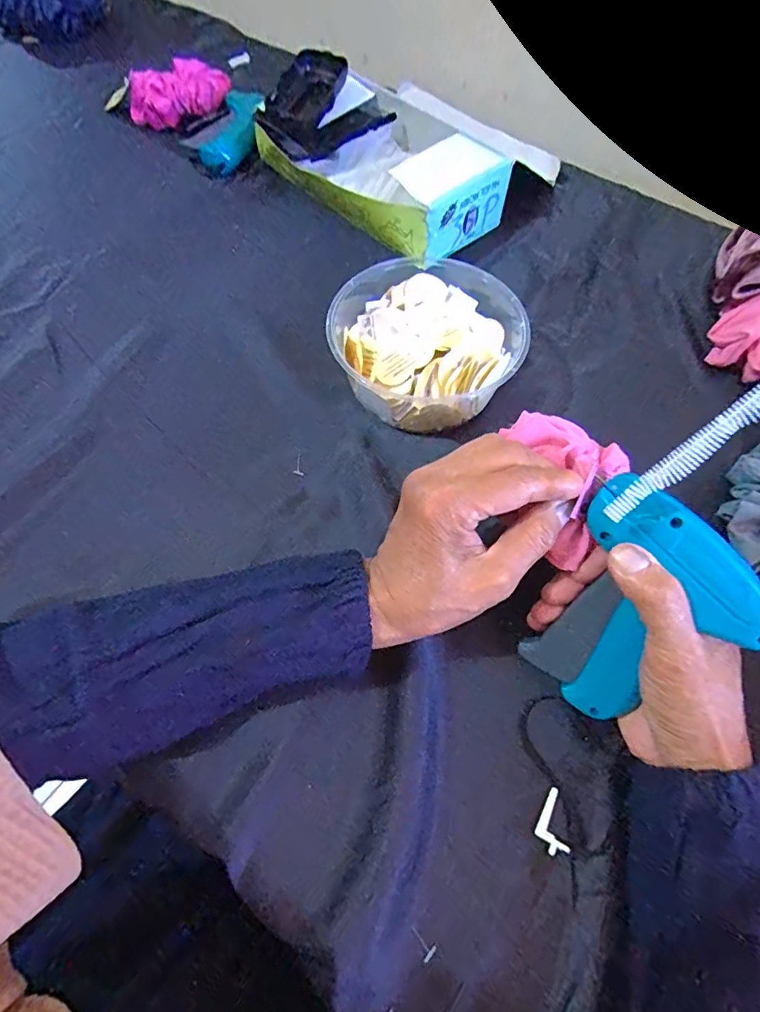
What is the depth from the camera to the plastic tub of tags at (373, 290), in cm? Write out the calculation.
Edges: (326, 341), (530, 341)
Physical size parallel to the image plane ≈ 15.7 cm
Size in the image = 530 - 326 = 204 px
Focal length ≈ 510 px
Depth = focal length × physical size / size in the image = 510 × 15.7 / 204 = 39.2 cm
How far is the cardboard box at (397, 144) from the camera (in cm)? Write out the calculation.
Edges: (266, 100), (500, 219)
Physical size parallel to the image plane ≈ 25.5 cm
Size in the image = √((500 - 266)² + (219 - 100)²) = 263 px
Depth = focal length × physical size / size in the image = 510 × 25.5 / 263 = 49.4 cm
